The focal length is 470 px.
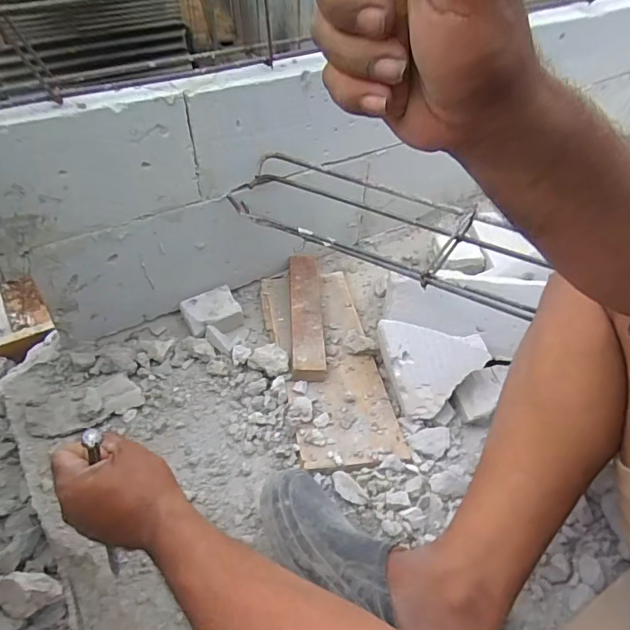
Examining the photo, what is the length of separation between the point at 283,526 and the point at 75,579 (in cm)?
28.4

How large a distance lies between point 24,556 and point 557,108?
74.0cm

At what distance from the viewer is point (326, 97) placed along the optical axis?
29.24 inches

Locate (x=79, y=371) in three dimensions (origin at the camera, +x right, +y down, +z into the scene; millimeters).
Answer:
(-378, 91, 749)

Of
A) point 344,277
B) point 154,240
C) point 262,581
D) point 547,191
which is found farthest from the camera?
point 344,277

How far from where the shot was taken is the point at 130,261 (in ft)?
2.445

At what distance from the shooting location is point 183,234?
0.764 metres

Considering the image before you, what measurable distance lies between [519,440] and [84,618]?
52.9 cm

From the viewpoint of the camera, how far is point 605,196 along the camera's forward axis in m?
0.284

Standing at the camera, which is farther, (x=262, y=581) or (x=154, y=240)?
(x=154, y=240)

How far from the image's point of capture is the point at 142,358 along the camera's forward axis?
765 millimetres

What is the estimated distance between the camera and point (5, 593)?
0.527 metres

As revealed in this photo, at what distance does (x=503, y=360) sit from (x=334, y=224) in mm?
399

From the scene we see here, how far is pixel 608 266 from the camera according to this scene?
12.42 inches

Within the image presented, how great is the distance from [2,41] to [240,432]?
0.564 m

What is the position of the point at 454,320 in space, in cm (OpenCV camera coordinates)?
(21.6, 0.8, 74.1)

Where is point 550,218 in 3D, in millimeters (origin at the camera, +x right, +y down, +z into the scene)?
(144, -59, 293)

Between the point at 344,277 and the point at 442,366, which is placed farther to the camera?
the point at 344,277

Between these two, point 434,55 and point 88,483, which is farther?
point 88,483

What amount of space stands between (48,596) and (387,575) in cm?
39.7

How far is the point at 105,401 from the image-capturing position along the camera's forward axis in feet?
2.275

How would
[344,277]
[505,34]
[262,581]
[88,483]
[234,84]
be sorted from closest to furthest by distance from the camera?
[505,34], [262,581], [88,483], [234,84], [344,277]

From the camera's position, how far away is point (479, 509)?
1.521 feet
